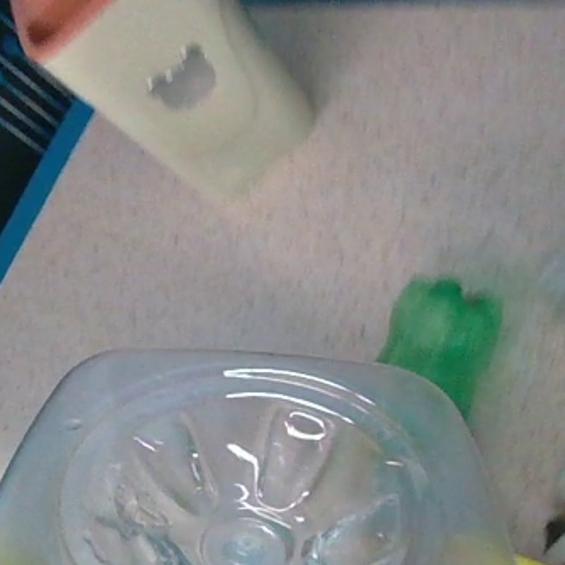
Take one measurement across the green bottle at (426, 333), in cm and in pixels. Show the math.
Physical size ≈ 5.9 cm
Edges: (391, 318), (490, 360)
Size in pixels = √((490 − 391)² + (360 − 318)²) = 108 px
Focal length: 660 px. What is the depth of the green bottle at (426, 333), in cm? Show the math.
Depth = focal length × physical size / size in pixels = 660 × 5.9 / 108 = 36.1 cm
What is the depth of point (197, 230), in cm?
57.7
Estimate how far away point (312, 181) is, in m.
0.52
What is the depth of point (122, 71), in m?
0.44
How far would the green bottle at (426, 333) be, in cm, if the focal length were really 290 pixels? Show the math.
Depth = focal length × physical size / size in pixels = 290 × 5.9 / 108 = 15.8 cm
